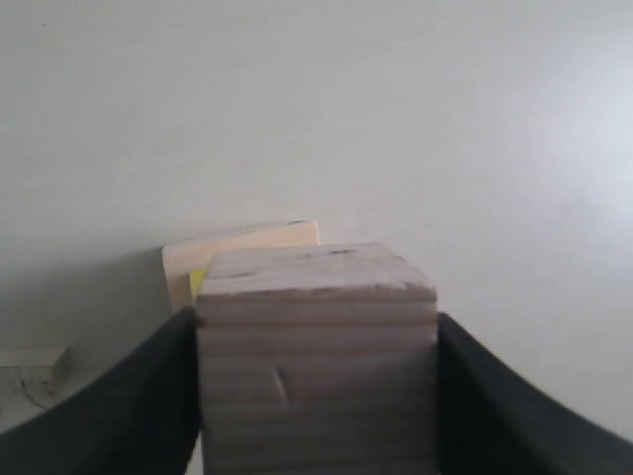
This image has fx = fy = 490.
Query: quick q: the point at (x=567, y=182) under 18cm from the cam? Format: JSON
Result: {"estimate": false}
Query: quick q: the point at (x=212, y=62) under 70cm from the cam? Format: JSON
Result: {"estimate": true}
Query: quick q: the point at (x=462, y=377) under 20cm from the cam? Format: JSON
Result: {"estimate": true}
